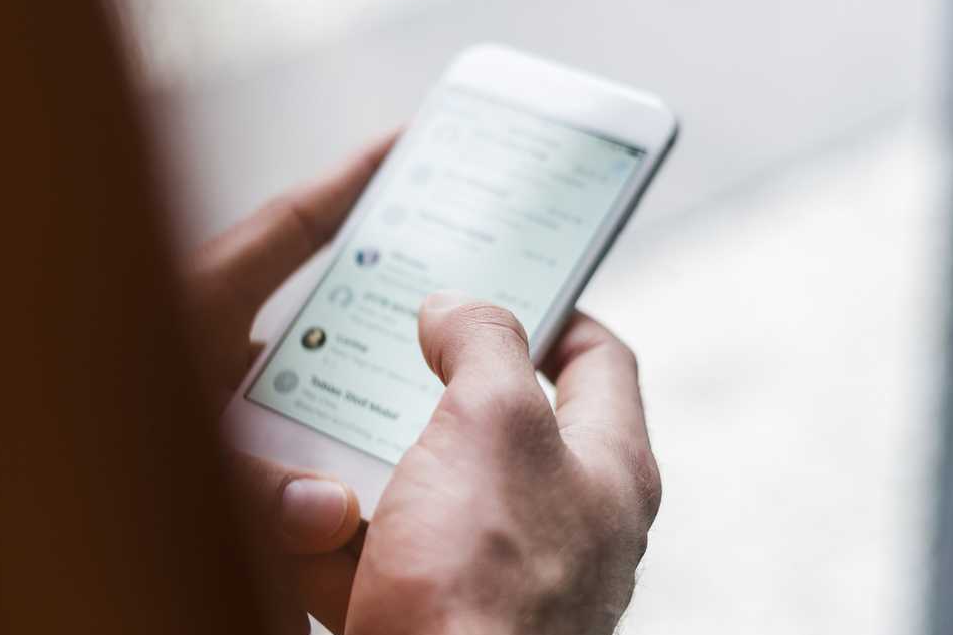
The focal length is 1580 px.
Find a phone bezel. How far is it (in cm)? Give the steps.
Pixel: (525, 95)
Edges: (276, 458), (609, 81)
Size in the image = sqrt((609 - 276)^2 + (458 - 81)^2) = 503 px
Physical size ≈ 13.2 cm
Distance from the camera = focal length * physical size / size in the image = 1580 * 13.2 / 503 = 41.5 cm
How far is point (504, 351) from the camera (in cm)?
34.3
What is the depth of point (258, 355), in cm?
43.8
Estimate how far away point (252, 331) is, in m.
0.445
